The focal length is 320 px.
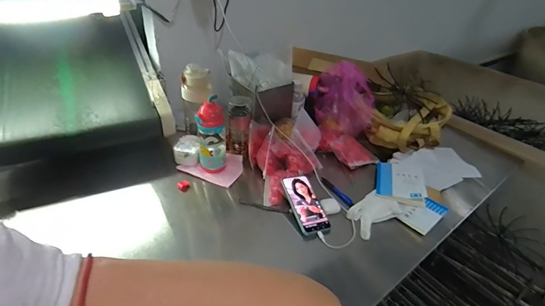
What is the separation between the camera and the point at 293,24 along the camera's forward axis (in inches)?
68.98

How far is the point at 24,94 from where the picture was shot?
89.8 centimetres

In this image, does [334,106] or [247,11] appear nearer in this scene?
[334,106]

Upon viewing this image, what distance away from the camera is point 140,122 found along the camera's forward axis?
0.94m

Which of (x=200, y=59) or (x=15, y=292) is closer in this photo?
(x=15, y=292)

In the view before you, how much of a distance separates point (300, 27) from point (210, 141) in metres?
1.06

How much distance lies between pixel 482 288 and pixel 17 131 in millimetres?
1442

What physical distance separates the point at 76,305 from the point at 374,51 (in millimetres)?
1838

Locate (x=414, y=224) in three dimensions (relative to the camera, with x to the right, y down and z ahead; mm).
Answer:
(347, 174, 793)

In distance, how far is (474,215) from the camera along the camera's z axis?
1.20m

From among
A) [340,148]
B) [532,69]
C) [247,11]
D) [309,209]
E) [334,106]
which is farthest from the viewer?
[532,69]

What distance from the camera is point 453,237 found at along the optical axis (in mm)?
1223

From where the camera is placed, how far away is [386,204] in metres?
0.82

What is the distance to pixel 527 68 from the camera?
6.986 feet

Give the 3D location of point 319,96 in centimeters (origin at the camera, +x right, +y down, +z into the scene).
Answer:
(15.9, -19.0, 109.1)

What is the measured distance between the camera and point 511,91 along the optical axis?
1.55 meters

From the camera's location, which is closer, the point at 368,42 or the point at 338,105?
the point at 338,105

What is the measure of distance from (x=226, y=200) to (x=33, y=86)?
0.64 metres

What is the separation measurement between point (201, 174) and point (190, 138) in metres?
0.12

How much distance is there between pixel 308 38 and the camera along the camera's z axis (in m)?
1.79

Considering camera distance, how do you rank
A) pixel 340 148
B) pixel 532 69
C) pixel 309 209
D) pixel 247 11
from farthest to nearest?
pixel 532 69
pixel 247 11
pixel 340 148
pixel 309 209

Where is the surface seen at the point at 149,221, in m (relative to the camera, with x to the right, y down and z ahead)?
(-0.339, 0.191, 0.897)

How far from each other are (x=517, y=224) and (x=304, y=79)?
0.87 m
